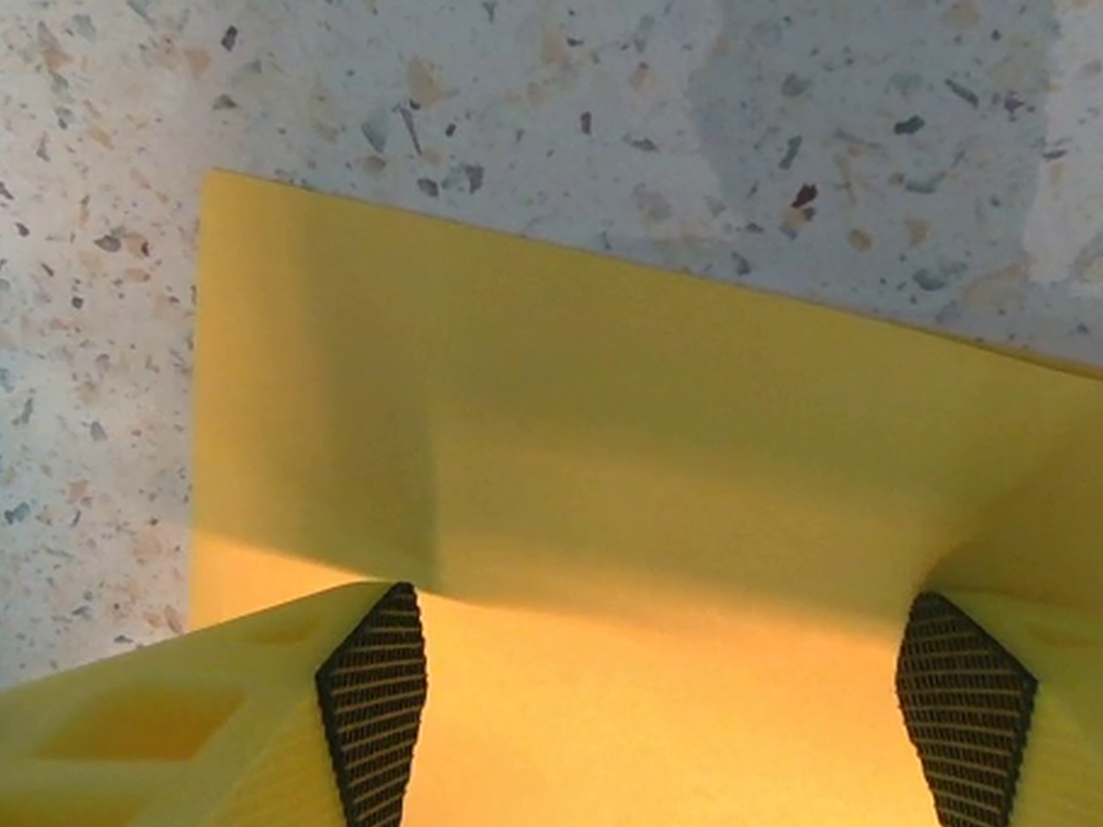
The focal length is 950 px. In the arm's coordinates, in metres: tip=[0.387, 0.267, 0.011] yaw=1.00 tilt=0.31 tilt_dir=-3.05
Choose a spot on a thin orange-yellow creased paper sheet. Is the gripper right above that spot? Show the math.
Thin orange-yellow creased paper sheet: pixel (672, 498)
Going straight down, the gripper lands at: (677, 612)
Error right in the image: about 0.000 m
Error up in the image: about 0.013 m
Image right, in the arm's axes = (cos(yaw), sin(yaw)) = (cos(1.00), sin(1.00)) = (0.540, 0.841)
Image up, in the arm's axes = (-sin(yaw), cos(yaw)) = (-0.841, 0.540)
Move = error right * image right + error up * image up = 0.000 * (0.540, 0.841) + 0.013 * (-0.841, 0.540) = (-0.011, 0.007) m
Goal = tip + move = (0.387, 0.267) + (-0.011, 0.007) = (0.376, 0.274) m
Length of the move = sqrt((-0.011)^2 + 0.007^2) = 0.013 m
Lined up (within 0.02 m)? 0.013 < 0.02, so yes
